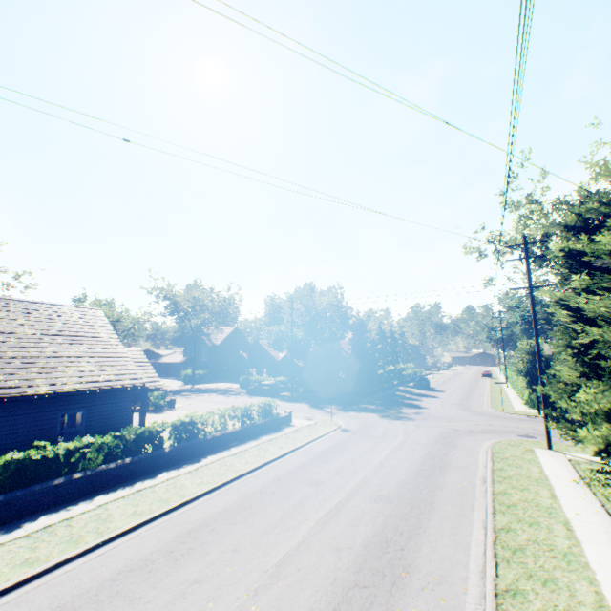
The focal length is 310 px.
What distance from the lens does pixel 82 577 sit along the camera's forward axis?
22.8ft

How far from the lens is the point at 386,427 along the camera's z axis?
69.4ft

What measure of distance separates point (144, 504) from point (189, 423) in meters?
5.45

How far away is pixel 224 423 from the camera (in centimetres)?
1736

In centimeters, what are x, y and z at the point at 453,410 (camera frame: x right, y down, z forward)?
(1347, 949, 2772)

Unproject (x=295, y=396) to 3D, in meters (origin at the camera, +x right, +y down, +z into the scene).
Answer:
(-1.19, 10.82, 36.25)

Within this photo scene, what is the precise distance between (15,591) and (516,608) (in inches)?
406

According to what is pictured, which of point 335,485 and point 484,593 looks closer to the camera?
point 484,593

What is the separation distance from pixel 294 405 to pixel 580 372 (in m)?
22.6

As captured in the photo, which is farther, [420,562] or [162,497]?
[162,497]

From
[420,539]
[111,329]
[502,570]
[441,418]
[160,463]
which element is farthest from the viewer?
[441,418]

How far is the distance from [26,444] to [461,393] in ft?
137

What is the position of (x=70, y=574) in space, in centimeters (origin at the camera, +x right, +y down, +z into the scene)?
(-542, 619, 704)

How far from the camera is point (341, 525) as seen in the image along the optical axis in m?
9.00

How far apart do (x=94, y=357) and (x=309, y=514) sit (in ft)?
42.3

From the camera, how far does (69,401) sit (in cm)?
1319

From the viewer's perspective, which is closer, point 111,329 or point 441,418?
point 111,329

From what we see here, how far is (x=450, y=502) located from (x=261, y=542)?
6.53 meters

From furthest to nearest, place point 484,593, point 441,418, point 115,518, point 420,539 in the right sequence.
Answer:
point 441,418, point 115,518, point 420,539, point 484,593

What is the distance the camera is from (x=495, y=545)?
7.89 m

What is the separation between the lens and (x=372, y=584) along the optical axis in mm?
6688

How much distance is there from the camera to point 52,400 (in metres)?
12.7

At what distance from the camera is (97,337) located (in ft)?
55.3
